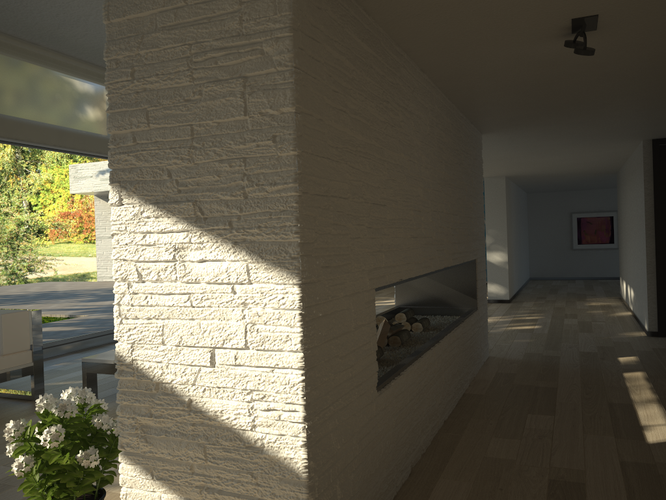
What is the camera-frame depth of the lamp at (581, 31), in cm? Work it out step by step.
Opposite edges: (581, 17), (581, 55)
Real span parallel to the image plane ≈ 16.4 cm
Span in the image = 55 − 17 = 38 px
Focal length ≈ 580 px
Distance from the camera = focal length × real span ÷ span in the image = 580 × 16.4 ÷ 38 = 250.3 cm
